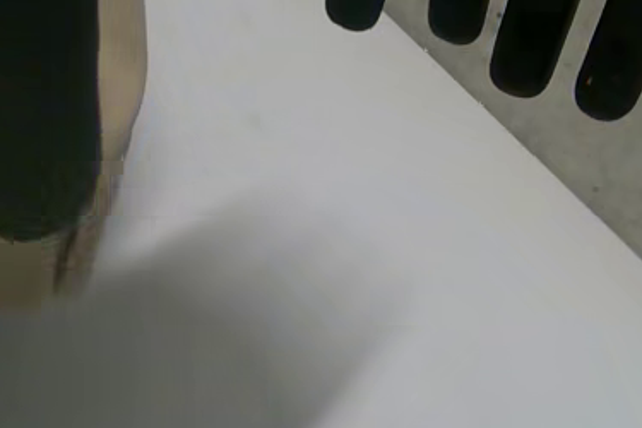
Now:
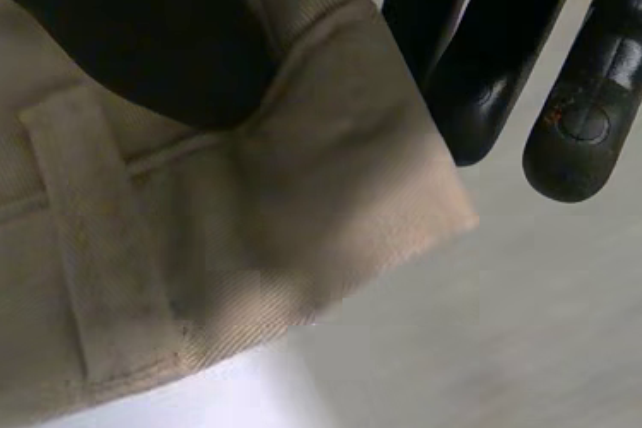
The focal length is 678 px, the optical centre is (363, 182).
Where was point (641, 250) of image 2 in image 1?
out of view
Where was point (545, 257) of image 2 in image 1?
out of view
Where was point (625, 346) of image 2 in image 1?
out of view
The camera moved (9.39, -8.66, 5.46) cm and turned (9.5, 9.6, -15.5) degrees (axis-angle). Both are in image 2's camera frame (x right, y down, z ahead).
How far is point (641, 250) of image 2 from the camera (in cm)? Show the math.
Match in image 1: out of view, so can't triangulate
Depth ~ 55.3 cm
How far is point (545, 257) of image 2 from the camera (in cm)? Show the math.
Match in image 1: out of view, so can't triangulate
Depth ~ 57.4 cm
